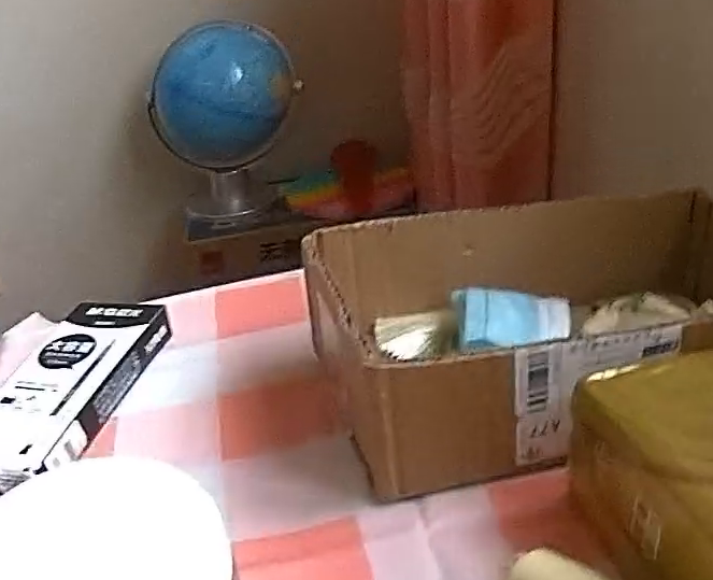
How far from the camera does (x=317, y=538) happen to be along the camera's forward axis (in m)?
0.31

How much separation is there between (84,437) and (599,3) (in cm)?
68.1

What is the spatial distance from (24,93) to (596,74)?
869mm

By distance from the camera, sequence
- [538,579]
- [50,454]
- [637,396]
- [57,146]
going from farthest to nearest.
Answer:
1. [57,146]
2. [50,454]
3. [637,396]
4. [538,579]

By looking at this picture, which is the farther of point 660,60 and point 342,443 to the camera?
point 660,60

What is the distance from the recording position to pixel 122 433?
0.40 meters

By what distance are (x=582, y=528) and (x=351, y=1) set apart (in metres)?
1.10

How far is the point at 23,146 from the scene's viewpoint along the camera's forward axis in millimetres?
1217

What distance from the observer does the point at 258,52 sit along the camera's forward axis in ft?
3.53

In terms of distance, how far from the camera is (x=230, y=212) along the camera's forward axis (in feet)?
3.86

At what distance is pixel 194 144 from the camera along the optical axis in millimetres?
1105

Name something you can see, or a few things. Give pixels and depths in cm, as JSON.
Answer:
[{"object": "globe", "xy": [225, 95], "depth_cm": 106.1}, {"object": "open cardboard box", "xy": [590, 353], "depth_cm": 30.6}, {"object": "blue face mask", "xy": [510, 315], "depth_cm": 37.0}, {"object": "black-and-white carton", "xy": [63, 396], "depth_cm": 39.8}, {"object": "white-lidded jar", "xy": [85, 568], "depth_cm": 21.7}]

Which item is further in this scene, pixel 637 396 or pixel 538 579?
pixel 637 396

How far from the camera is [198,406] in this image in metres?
0.41

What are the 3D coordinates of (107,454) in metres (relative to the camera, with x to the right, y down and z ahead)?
(-0.127, 0.077, 0.383)

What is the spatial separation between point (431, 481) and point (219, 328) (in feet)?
0.66

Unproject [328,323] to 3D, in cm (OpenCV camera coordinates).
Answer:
(-1.3, 1.5, 36.2)

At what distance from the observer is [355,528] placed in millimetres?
315
